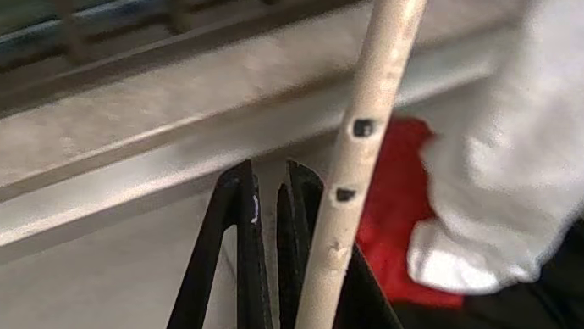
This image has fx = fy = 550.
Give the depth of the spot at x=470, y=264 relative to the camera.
The depth is 53.7 cm.
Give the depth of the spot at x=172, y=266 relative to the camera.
The depth is 89.0 cm.
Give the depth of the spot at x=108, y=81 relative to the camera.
The depth is 69.5 cm.
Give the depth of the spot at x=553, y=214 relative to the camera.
The depth is 44.2 cm.
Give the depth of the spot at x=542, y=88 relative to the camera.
The depth is 37.1 cm.
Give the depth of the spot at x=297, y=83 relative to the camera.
The depth is 74.7 cm.
